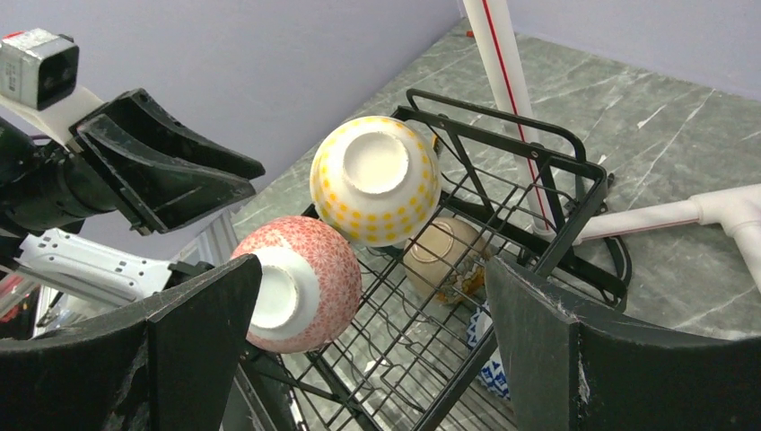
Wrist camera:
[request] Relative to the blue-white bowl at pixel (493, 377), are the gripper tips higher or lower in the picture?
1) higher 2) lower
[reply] 1)
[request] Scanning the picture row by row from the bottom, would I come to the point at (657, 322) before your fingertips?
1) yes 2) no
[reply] 1)
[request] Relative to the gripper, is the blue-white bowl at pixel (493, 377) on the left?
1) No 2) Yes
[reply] 1)
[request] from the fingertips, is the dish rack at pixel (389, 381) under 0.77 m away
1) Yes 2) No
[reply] 1)
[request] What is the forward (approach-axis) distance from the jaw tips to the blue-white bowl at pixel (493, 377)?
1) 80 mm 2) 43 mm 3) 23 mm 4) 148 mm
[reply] 2)
